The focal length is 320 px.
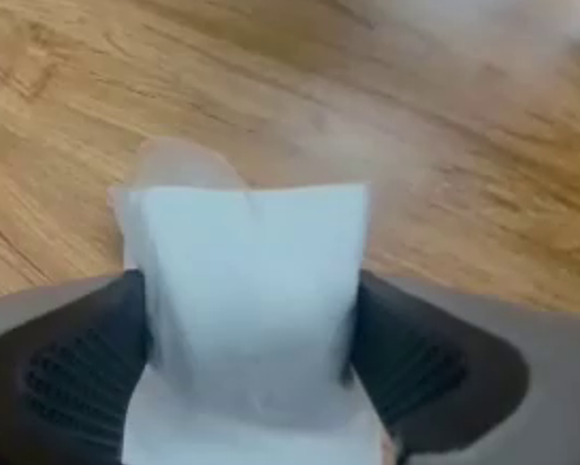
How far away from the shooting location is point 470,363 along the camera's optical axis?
0.059m

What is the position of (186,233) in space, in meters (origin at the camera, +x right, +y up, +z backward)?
(-0.027, -0.001, -0.085)

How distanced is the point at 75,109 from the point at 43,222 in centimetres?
6.4

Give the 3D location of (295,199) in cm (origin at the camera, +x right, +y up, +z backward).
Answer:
(0.1, 0.9, -8.8)

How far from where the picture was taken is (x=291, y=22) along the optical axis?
158 mm

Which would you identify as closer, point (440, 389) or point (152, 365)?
point (440, 389)

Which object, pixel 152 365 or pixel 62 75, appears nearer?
pixel 152 365

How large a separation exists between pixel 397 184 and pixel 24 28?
0.255m

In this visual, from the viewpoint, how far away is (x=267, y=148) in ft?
0.509

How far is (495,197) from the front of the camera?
6.46 inches

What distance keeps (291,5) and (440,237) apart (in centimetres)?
15.5

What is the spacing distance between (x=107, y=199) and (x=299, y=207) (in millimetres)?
111

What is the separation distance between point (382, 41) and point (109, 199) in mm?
174

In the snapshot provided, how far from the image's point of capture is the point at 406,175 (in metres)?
0.160

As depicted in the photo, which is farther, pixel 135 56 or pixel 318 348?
pixel 135 56

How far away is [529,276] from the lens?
16.4 centimetres

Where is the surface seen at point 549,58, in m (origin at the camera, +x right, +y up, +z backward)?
(0.185, 0.103, -0.172)

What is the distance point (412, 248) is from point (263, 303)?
0.315 feet

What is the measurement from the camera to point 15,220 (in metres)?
0.143

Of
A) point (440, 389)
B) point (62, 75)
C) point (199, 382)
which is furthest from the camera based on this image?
point (62, 75)

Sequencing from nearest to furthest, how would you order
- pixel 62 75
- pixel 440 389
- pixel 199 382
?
pixel 440 389 < pixel 199 382 < pixel 62 75

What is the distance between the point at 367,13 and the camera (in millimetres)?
162

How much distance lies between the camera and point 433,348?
69 millimetres
